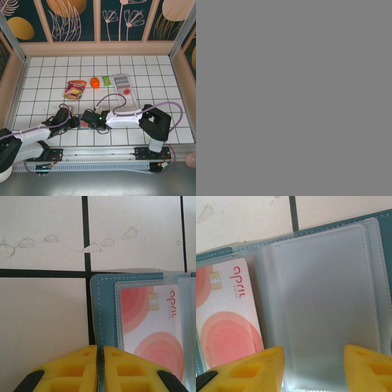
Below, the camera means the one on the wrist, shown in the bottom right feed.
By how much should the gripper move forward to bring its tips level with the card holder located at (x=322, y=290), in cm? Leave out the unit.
1.8
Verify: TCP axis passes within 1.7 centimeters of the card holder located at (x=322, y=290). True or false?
false
